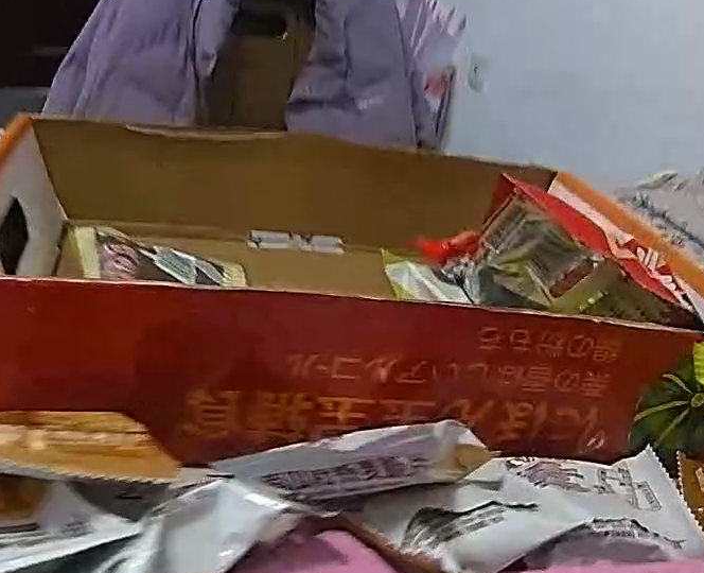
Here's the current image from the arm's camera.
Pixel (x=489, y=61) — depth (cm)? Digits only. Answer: 197.7
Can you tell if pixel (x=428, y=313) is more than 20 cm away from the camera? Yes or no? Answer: yes
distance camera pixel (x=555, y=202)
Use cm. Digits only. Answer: 29.2
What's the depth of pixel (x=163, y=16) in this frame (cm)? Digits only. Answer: 117.0
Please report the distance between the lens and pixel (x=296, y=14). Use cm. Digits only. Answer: 123.0
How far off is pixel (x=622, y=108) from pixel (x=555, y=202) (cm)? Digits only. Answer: 125.5
